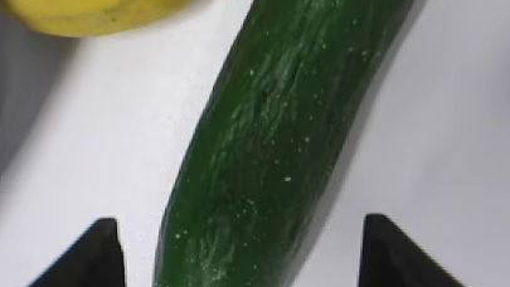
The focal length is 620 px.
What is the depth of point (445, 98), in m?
0.198
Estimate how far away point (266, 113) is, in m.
0.168
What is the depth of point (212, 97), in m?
0.185
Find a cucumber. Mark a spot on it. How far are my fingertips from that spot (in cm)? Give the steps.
Where the fingertips would meet: pixel (237, 259), depth ≈ 12.1 cm
Cucumber: pixel (334, 0), depth ≈ 16.5 cm
Ahead = object depth − fingertip depth = 16.5 − 12.1 = 4.4 cm
Right of the fingertips ≈ 2.5 cm
Down from the fingertips ≈ -6.0 cm
Straight-line distance = √(ahead² + right² + down²) = √(4.4² + 2.5² + (-6.0)²) = 7.8 cm
